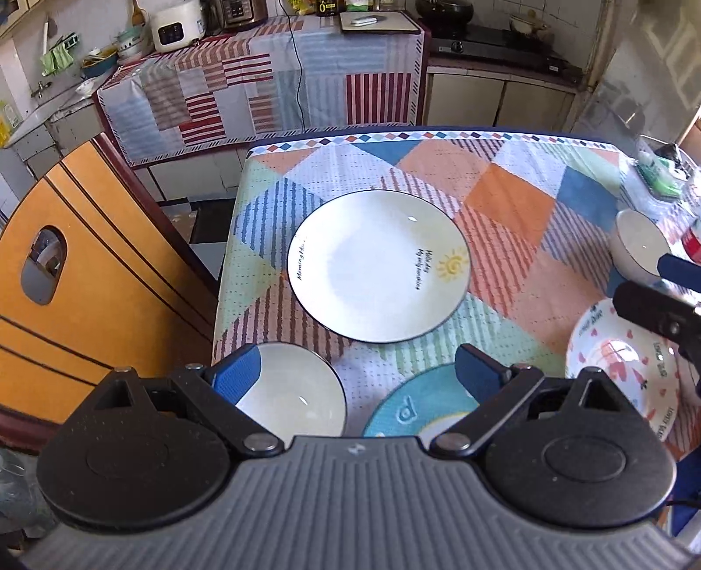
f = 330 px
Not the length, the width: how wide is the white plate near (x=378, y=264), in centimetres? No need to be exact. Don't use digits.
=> twenty centimetres
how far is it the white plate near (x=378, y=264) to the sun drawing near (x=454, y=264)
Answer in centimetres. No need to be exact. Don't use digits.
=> nine centimetres
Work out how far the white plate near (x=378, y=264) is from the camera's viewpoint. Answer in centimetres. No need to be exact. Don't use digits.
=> thirty-eight centimetres
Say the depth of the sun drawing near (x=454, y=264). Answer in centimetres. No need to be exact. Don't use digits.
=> thirty-six centimetres
